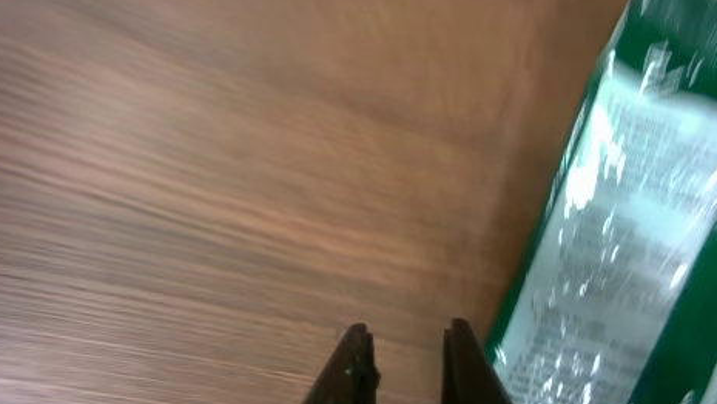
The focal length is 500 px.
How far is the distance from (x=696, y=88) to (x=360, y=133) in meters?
0.104

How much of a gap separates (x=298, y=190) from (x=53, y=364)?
0.086m

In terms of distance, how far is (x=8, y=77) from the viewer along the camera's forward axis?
0.149m

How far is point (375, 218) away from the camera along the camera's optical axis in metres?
0.162

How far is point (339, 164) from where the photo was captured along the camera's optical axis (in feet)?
0.526

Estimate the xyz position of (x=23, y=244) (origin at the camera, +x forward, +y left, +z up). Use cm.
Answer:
(15.3, 9.5, -1.2)

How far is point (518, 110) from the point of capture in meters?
0.165

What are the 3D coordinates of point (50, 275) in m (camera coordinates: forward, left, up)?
(0.155, 0.088, -0.021)

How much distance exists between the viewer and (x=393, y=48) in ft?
0.523

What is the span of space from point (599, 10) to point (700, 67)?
1.63 inches

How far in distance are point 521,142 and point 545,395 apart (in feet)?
0.274

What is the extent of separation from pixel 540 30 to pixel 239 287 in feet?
0.427

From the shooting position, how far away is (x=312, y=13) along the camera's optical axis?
0.512 ft

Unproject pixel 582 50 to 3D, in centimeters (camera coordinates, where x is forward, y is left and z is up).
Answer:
(16.5, -7.8, 5.3)

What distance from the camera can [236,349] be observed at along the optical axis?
0.161m

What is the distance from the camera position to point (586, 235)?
5.95 inches

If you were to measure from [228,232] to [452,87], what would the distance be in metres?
0.085

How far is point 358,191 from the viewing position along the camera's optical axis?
16.1 centimetres
